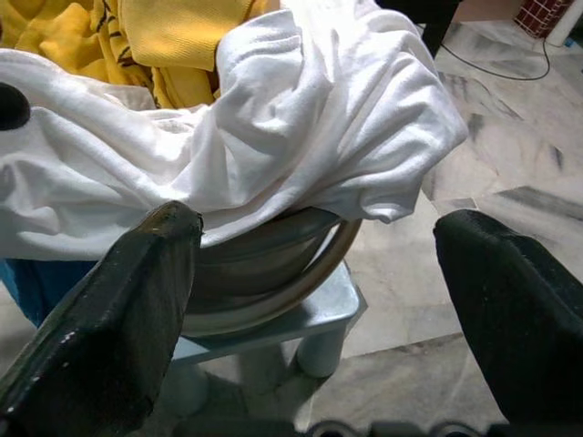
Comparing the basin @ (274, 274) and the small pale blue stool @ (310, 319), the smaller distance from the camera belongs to the basin.
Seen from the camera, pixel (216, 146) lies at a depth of 18.2 centimeters.
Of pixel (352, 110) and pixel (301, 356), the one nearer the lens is pixel (352, 110).
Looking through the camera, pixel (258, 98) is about 17.3 centimeters away.
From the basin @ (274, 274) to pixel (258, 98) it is 18.0 centimeters.
